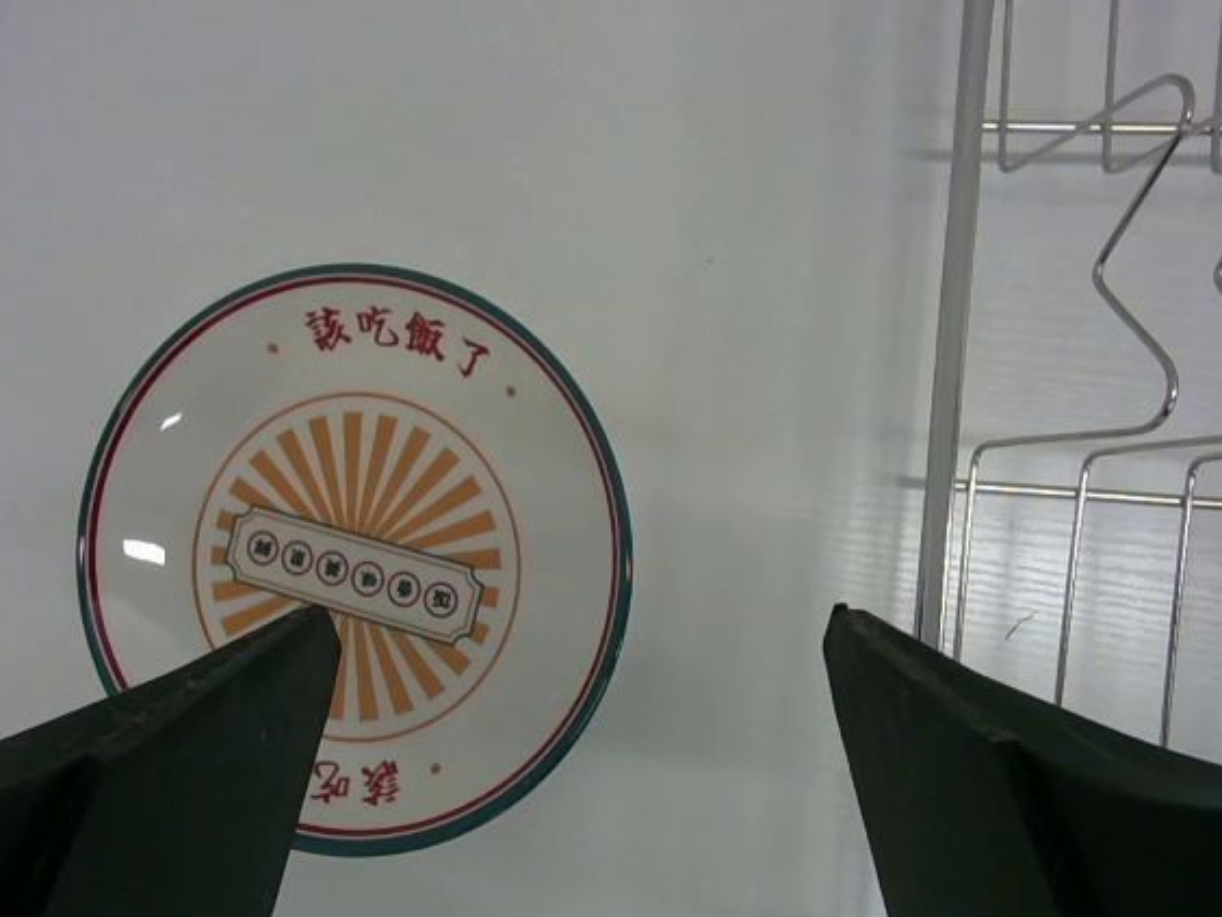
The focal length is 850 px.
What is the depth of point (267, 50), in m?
0.312
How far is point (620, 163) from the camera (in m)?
0.292
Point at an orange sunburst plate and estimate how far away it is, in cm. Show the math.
Pixel: (349, 553)
Endpoints: (143, 365), (582, 728)
Size in the image = √((582 − 143)² + (728 − 365)²) = 570 px
Physical size ≈ 19.9 cm
Distance = focal length × physical size / size in the image = 850 × 19.9 / 570 = 29.7 cm
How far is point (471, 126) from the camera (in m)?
0.300
